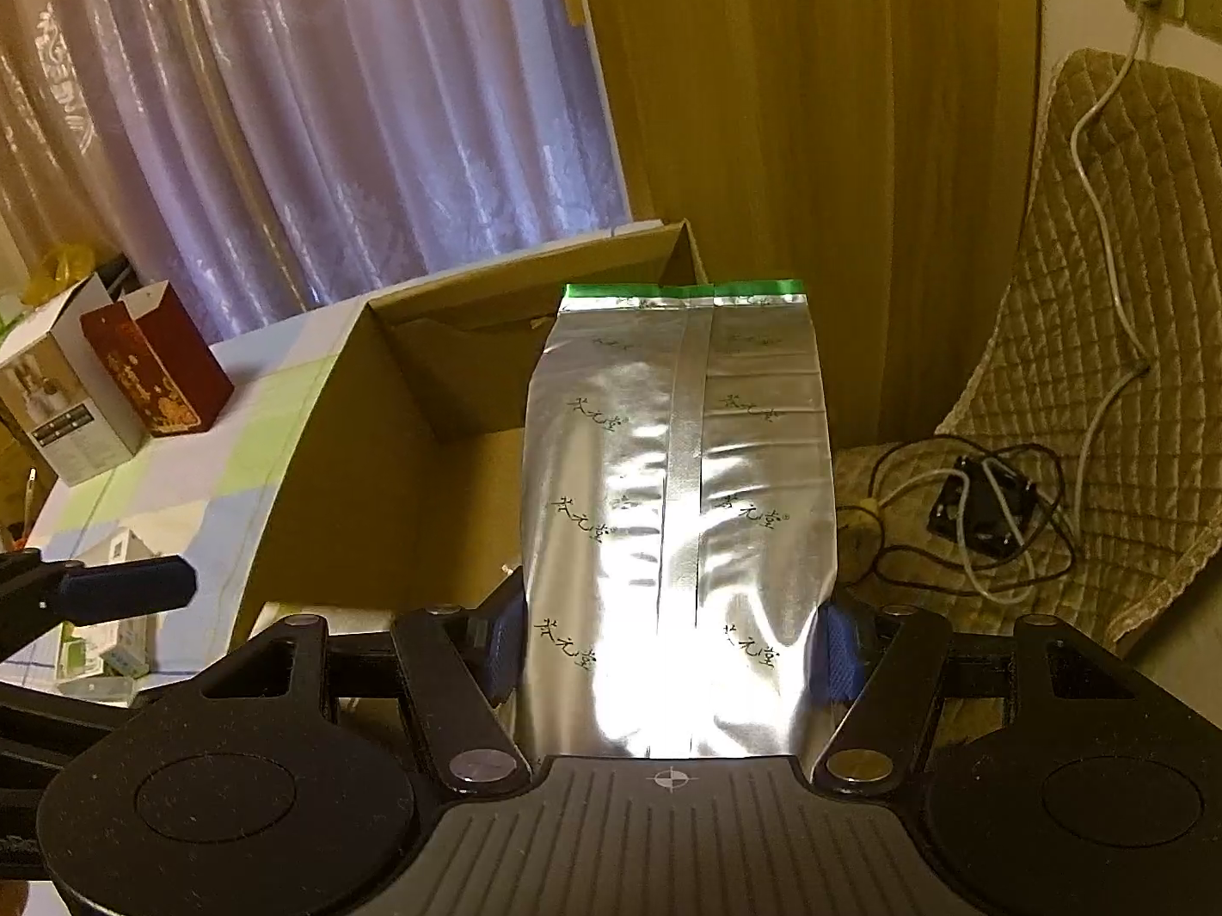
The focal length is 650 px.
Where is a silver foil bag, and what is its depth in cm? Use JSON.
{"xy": [678, 481], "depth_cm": 13.0}
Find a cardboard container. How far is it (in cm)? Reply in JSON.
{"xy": [396, 504], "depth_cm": 36.5}
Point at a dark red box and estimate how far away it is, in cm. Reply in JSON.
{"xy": [144, 337], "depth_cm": 44.2}
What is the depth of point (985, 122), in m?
0.624
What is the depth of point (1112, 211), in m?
0.473
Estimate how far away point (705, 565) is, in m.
0.118
